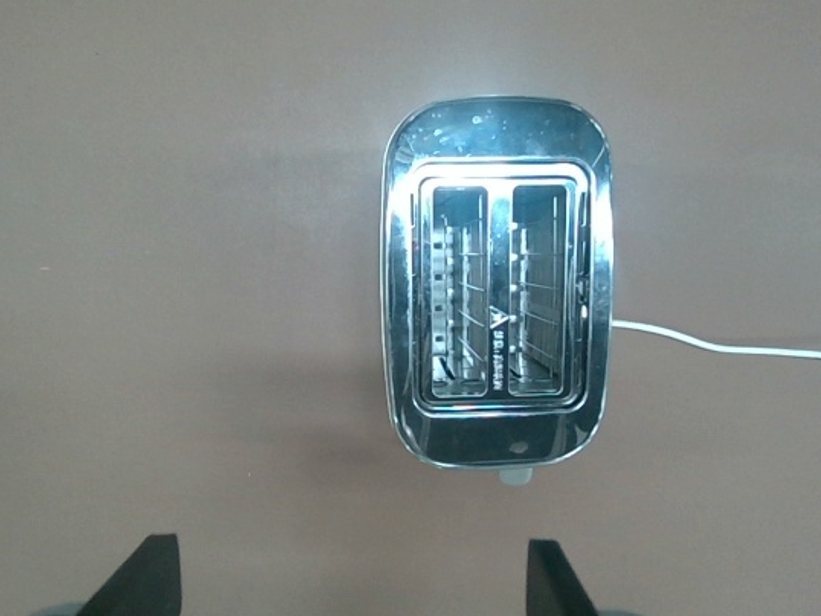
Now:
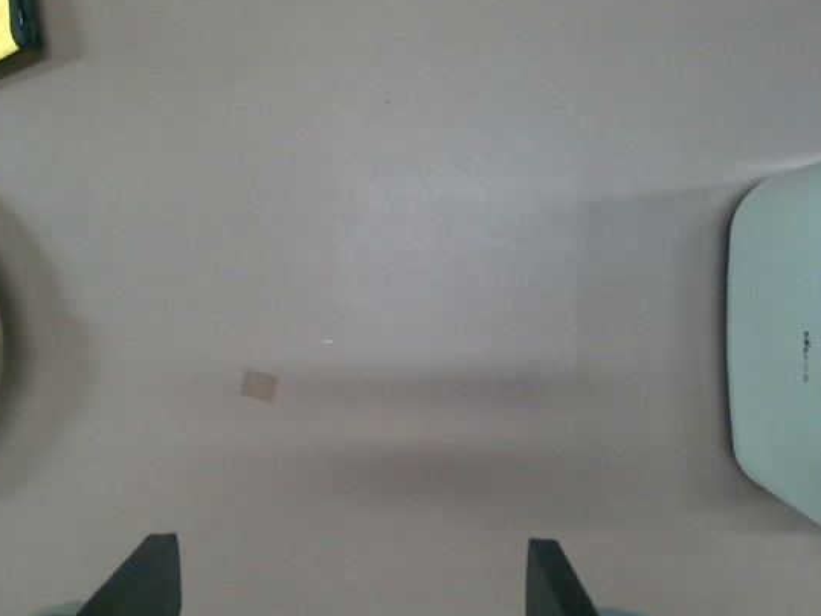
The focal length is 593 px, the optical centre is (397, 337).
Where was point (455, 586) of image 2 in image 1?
[161, 490]
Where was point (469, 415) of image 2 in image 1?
[171, 339]
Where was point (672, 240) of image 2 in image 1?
[344, 194]
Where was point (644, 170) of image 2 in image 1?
[321, 131]
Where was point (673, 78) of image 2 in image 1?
[346, 53]
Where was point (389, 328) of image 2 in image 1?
[100, 259]
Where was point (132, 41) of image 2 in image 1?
out of view
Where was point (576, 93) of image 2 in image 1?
[263, 59]
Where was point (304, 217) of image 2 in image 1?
[20, 153]
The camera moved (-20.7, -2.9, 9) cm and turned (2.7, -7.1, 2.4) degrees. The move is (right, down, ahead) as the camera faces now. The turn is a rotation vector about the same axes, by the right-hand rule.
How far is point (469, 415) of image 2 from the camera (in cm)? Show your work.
In image 1: (171, 339)
Lens distortion: small
Corrected for the turn = (171, 339) rotated by (-2.7, 7.1, -2.4) degrees = (252, 374)
Parallax in x = 252 − 469 = -217 px
Pixels from centre = 252 − 397 = -145 px
Depth = (focal length × move right − pixels from centre × move ahead) / parallax = (593 × (-20.7) − (-145) × 9) / (-217) = (-12275.1 − (-1305)) / (-217) = -10970.1 / (-217) = 50.6 cm
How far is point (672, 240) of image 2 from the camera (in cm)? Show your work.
In image 1: (344, 194)
Lens distortion: small
Corrected for the turn = (344, 194) rotated by (-2.7, 7.1, -2.4) degrees = (413, 225)
Parallax in x = 413 − 672 = -259 px
Pixels from centre = 413 − 397 = 16 px
Depth = (focal length × move right − pixels from centre × move ahead) / parallax = (593 × (-20.7) − 16 × 9) / (-259) = (-12275.1 − 144) / (-259) = -12419.1 / (-259) = 48.0 cm
